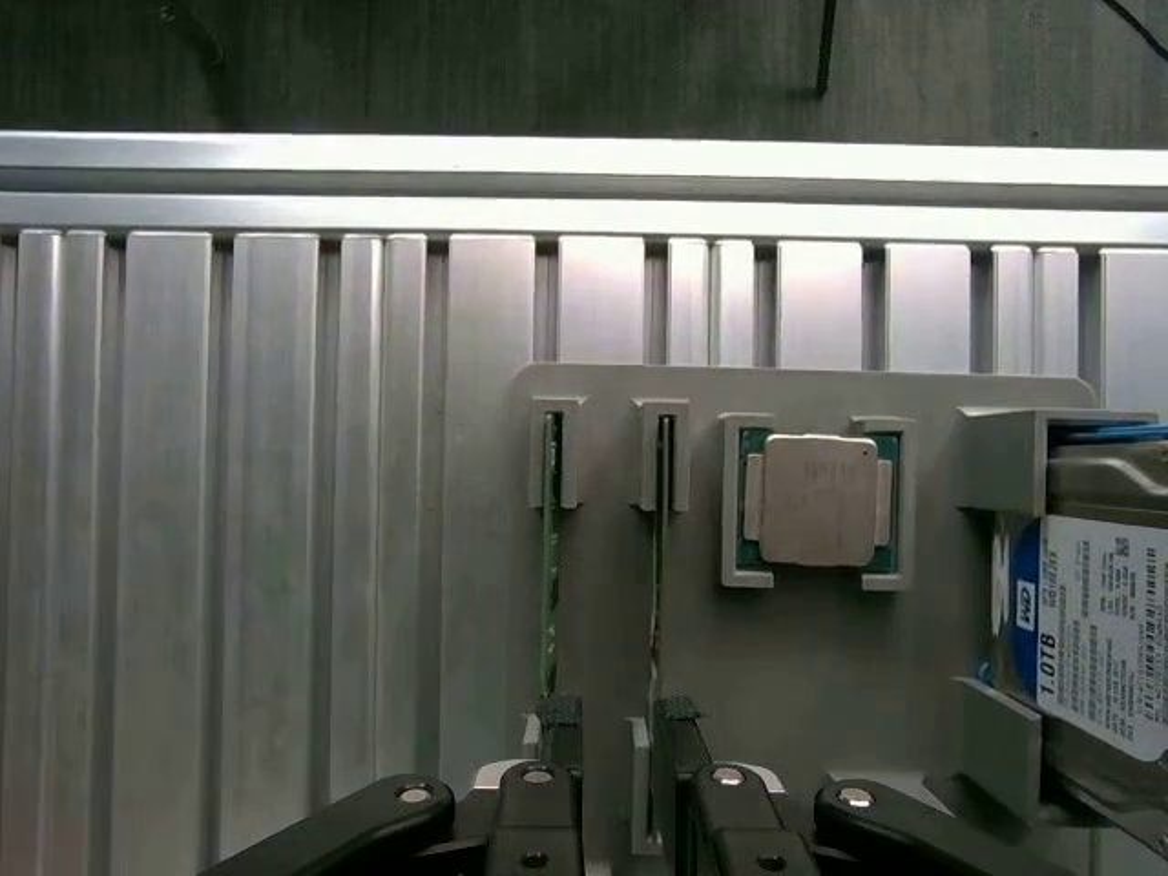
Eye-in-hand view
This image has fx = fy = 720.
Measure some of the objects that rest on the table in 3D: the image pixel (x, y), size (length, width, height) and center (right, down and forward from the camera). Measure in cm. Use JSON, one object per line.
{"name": "gray plastic holder", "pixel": [1001, 738], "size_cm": [3.3, 0.9, 4.3], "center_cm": [13.3, 10.0, 23.5]}

